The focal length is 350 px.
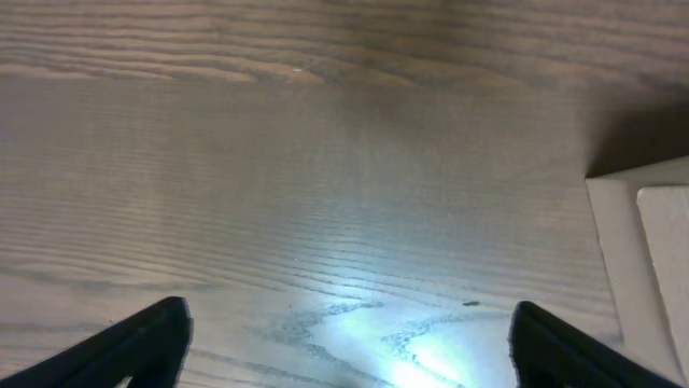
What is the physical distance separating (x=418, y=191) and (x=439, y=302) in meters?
0.09

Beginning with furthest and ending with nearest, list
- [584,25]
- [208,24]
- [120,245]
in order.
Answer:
[120,245], [208,24], [584,25]

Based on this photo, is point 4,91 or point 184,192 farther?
point 4,91

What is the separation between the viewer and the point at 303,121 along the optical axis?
299 mm

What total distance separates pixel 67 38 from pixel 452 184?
379 millimetres

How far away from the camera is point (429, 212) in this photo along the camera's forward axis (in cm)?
28.8

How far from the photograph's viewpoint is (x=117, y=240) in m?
0.33

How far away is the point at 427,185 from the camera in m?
0.29

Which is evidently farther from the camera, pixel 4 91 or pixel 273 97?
pixel 4 91

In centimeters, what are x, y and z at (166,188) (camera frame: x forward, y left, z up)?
(31.9, 16.5, 0.6)

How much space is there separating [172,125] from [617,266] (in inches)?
14.97

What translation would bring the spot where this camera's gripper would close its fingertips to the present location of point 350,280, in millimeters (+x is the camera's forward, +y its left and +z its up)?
(204, -4, -39)

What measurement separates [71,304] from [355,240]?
0.942ft

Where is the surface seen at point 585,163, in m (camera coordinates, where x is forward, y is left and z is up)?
(0.270, -0.186, 0.025)

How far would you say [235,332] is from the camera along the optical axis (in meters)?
0.32

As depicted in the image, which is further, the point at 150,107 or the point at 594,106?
the point at 150,107

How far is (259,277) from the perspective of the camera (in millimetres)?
310

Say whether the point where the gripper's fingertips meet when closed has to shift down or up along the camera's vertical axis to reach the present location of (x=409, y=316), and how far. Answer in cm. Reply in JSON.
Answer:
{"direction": "down", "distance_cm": 6.8}

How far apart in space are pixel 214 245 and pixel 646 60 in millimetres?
379

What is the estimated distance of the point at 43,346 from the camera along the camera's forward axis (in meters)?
0.34

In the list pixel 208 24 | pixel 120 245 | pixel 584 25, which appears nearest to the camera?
pixel 584 25

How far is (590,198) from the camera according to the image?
27.1 centimetres

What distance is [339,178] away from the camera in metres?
0.30

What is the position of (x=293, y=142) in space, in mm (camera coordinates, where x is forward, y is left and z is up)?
(301, 46, 45)

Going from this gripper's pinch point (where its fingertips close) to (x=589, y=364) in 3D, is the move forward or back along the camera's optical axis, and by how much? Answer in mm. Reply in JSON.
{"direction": "back", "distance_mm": 31}

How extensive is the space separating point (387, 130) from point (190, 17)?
0.20 metres

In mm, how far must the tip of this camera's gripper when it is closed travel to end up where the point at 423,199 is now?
205
